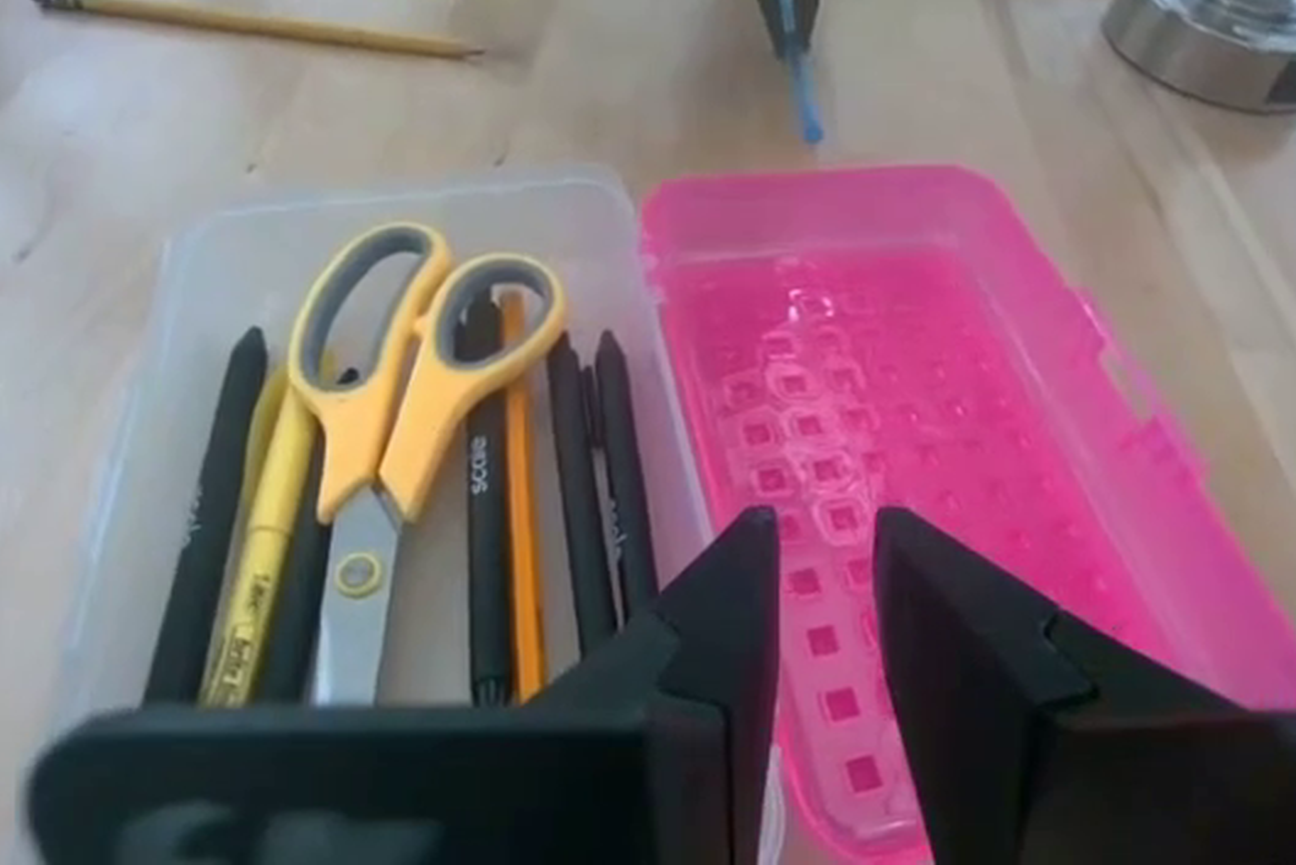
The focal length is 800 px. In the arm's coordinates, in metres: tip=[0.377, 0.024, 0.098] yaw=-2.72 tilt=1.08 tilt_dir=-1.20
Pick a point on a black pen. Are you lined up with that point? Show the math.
Black pen: pixel (180, 657)
Where the gripper would land, going straight down: (755, 787)
Gap right in the picture ~ -0.131 m
Gap up in the picture ~ 0.017 m
Picture right, in the arm's axes = (cos(yaw), sin(yaw)) = (cos(-2.72), sin(-2.72)) = (-0.912, -0.409)
Picture up, in the arm's axes = (-sin(yaw), cos(yaw)) = (0.409, -0.912)
Move = gap right * picture right + gap up * picture up = -0.131 * (-0.912, -0.409) + 0.017 * (0.409, -0.912) = (0.126, 0.038) m
Target = tip + move = (0.377, 0.024) + (0.126, 0.038) = (0.503, 0.062) m
Length of the move = sqrt(0.126**2 + 0.038**2) = 0.132 m
Lined up (within 0.02 m)? 0.132 >= 0.02, so no
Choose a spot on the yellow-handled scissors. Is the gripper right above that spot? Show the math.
Yellow-handled scissors: pixel (385, 425)
Where the gripper would land, going straight down: (755, 787)
Gap right in the picture ~ -0.103 m
Gap up in the picture ~ 0.081 m
Picture right, in the arm's axes = (cos(yaw), sin(yaw)) = (cos(-2.72), sin(-2.72)) = (-0.912, -0.409)
Picture up, in the arm's axes = (-sin(yaw), cos(yaw)) = (0.409, -0.912)
Move = gap right * picture right + gap up * picture up = -0.103 * (-0.912, -0.409) + 0.081 * (0.409, -0.912) = (0.127, -0.032) m
Target = tip + move = (0.377, 0.024) + (0.127, -0.032) = (0.504, -0.008) m
Length of the move = sqrt(0.127**2 + (-0.032)**2) = 0.131 m
Lined up (within 0.02 m)? 0.131 >= 0.02, so no
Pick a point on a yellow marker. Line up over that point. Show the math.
Yellow marker: pixel (238, 648)
Where the gripper would land, going straight down: (755, 787)
Gap right in the picture ~ -0.121 m
Gap up in the picture ~ 0.021 m
Picture right, in the arm's axes = (cos(yaw), sin(yaw)) = (cos(-2.72), sin(-2.72)) = (-0.912, -0.409)
Picture up, in the arm's axes = (-sin(yaw), cos(yaw)) = (0.409, -0.912)
Move = gap right * picture right + gap up * picture up = -0.121 * (-0.912, -0.409) + 0.021 * (0.409, -0.912) = (0.119, 0.030) m
Target = tip + move = (0.377, 0.024) + (0.119, 0.030) = (0.496, 0.054) m
Length of the move = sqrt(0.119**2 + 0.030**2) = 0.123 m
Lined up before moving (within 0.02 m)? 0.123 >= 0.02, so no
